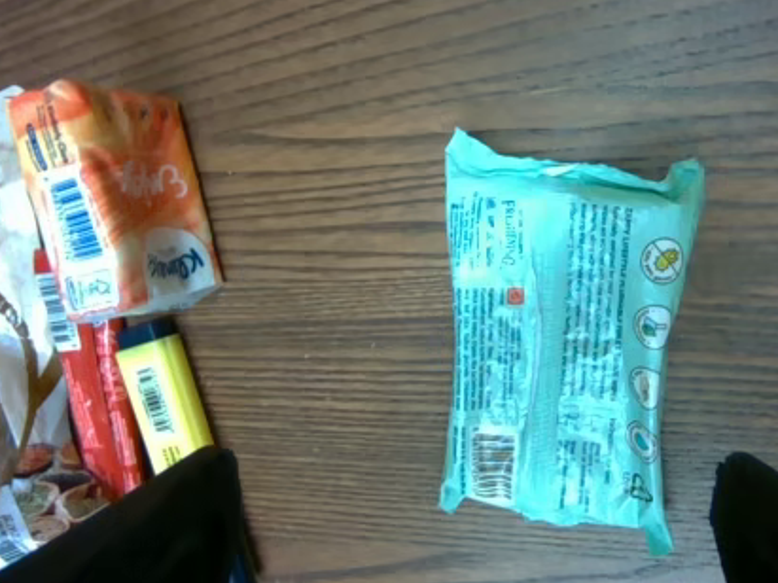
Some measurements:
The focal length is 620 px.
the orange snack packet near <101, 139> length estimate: 8 centimetres
